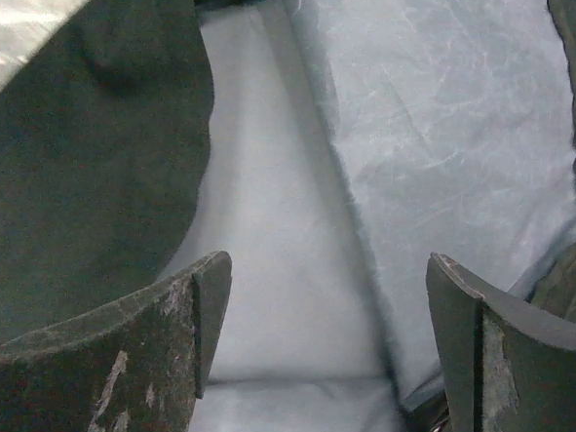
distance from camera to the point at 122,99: 21.7 centimetres.
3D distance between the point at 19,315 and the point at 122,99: 10.6 centimetres.
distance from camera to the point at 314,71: 22.1 centimetres.
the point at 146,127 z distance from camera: 21.1 centimetres.
